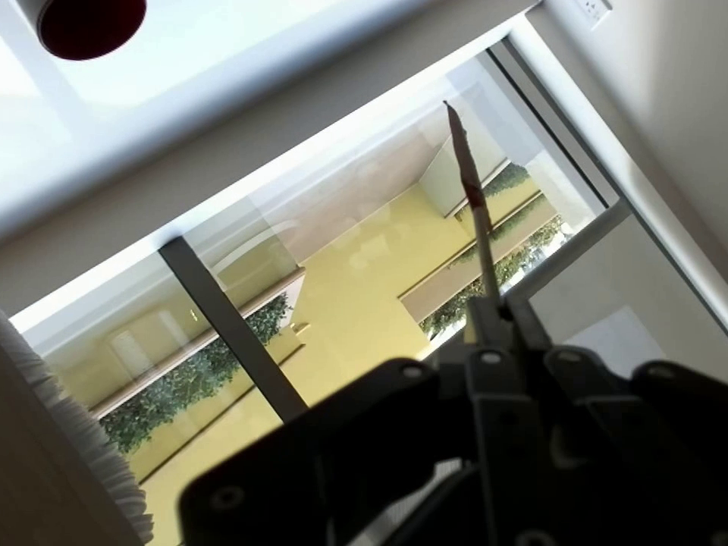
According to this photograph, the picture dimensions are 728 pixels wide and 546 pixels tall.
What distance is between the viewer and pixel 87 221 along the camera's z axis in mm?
904

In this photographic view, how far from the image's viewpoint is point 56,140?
744 mm

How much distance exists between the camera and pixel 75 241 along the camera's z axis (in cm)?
89.6

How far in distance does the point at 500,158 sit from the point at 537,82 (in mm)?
248

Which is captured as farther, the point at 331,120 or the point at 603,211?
the point at 603,211

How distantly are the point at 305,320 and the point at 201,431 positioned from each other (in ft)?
1.226

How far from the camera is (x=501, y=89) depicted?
4.313ft

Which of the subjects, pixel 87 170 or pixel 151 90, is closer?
pixel 151 90

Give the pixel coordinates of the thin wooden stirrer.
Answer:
[485,254]

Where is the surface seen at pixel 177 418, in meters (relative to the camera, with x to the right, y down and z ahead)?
(-0.381, 0.298, 1.161)

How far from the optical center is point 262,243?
1.305m

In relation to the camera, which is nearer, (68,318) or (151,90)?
(151,90)

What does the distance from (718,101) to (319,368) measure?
100.2cm

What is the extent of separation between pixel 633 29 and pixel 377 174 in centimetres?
67.7

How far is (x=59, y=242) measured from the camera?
2.921 feet

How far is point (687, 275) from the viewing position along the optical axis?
1.259m

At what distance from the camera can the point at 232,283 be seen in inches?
47.81

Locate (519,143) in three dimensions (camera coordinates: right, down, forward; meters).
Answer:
(0.392, -0.325, 1.380)
